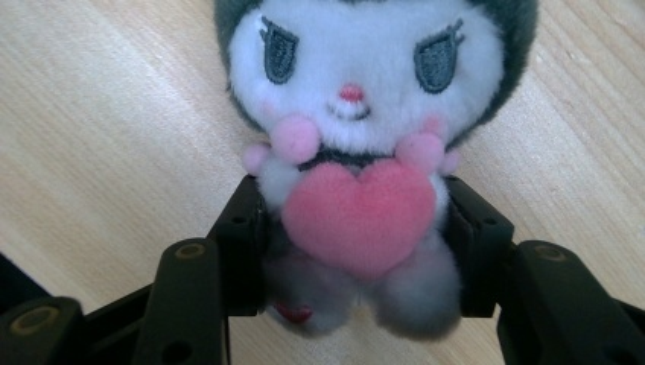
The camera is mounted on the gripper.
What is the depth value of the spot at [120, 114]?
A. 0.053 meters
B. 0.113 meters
B
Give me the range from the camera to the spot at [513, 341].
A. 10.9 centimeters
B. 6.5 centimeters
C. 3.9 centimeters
B
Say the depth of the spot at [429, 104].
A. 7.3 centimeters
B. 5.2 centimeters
A
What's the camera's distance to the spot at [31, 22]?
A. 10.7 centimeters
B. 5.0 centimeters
A
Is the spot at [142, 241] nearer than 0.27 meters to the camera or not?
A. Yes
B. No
A
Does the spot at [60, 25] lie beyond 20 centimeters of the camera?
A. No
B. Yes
A
